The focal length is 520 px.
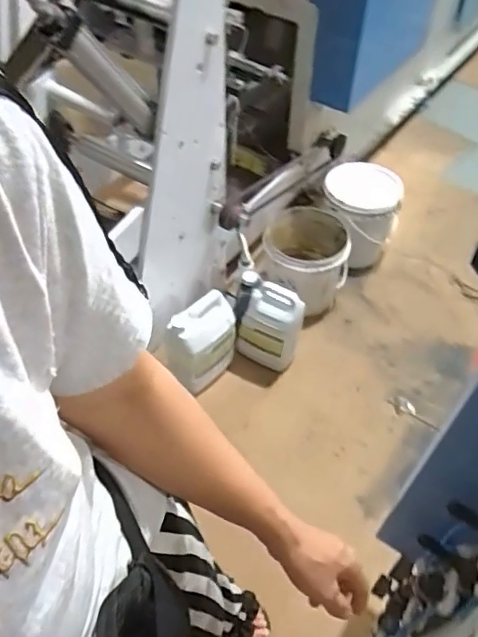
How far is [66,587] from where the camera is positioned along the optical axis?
0.683 ft

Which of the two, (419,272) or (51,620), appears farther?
(419,272)

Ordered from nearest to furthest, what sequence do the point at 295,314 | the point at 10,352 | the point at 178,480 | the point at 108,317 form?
the point at 10,352 → the point at 108,317 → the point at 178,480 → the point at 295,314

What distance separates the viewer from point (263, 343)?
153.8cm

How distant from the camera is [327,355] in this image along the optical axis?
5.498 ft

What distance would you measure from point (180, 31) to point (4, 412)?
117.7cm

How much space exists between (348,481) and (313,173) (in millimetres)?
1121

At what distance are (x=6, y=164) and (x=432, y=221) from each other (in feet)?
6.477

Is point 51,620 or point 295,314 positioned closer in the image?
point 51,620

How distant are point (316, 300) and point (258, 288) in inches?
10.58

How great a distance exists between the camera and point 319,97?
188.8 cm

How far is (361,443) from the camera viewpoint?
1439 mm

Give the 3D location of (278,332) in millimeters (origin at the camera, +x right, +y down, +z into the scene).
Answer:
(118, 43, 1476)

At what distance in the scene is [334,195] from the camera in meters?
1.753

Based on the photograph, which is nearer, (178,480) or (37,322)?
(37,322)

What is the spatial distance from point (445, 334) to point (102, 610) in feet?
5.578

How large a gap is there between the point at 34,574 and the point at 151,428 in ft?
0.699

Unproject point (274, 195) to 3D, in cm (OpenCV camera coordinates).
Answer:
(13.2, -42.3, 184.8)

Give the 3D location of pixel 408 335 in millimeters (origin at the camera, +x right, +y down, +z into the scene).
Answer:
(575, 61, 1728)

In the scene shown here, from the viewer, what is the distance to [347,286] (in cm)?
186.3

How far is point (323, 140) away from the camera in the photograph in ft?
6.245

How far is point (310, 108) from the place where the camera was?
1976 millimetres

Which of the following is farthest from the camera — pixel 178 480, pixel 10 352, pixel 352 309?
pixel 352 309
